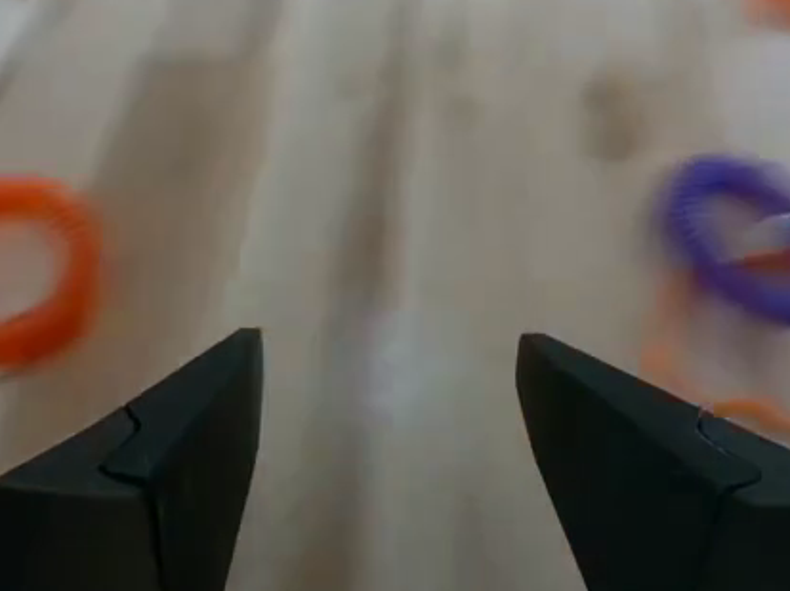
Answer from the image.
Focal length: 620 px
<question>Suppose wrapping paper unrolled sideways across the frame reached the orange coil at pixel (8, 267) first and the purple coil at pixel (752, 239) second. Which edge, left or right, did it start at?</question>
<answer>Left</answer>
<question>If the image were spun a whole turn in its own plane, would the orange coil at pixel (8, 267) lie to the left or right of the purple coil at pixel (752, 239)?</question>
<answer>Left</answer>
